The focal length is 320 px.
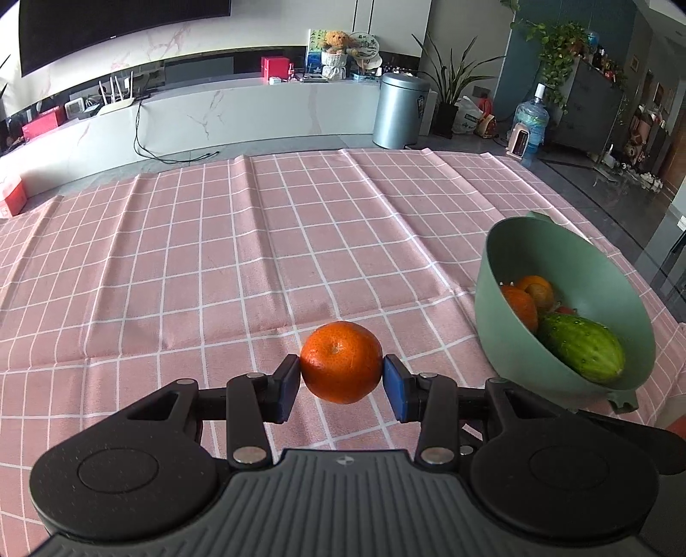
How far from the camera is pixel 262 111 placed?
136.8 centimetres

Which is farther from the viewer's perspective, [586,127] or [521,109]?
[586,127]

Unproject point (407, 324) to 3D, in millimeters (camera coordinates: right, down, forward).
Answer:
(54, 33, 270)

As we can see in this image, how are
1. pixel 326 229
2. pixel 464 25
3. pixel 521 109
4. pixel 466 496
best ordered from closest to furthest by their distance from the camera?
pixel 466 496, pixel 326 229, pixel 464 25, pixel 521 109

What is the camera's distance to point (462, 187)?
1.536 feet

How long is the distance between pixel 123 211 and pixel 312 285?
282 mm

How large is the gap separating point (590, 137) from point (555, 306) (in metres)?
3.279

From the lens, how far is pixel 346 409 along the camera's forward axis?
21.1 cm

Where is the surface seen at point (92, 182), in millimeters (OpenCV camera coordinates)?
(-1226, -503, 1137)

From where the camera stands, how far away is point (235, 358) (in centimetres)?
22.7

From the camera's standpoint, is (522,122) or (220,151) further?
(522,122)

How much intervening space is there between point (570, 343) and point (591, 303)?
0.165m

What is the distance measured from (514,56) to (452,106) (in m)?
0.880

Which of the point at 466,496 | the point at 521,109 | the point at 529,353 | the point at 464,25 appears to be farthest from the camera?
the point at 521,109

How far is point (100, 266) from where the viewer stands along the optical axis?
27.3cm

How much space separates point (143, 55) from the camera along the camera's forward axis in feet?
3.486

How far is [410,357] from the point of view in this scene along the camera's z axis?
0.811 feet

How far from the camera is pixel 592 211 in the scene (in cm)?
150.8

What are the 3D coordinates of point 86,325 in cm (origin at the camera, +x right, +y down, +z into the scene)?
(-23.6, 3.6, 22.1)

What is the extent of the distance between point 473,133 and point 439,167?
6.181 ft

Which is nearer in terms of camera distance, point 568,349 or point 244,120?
point 568,349

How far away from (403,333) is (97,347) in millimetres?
265

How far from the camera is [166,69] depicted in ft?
3.947
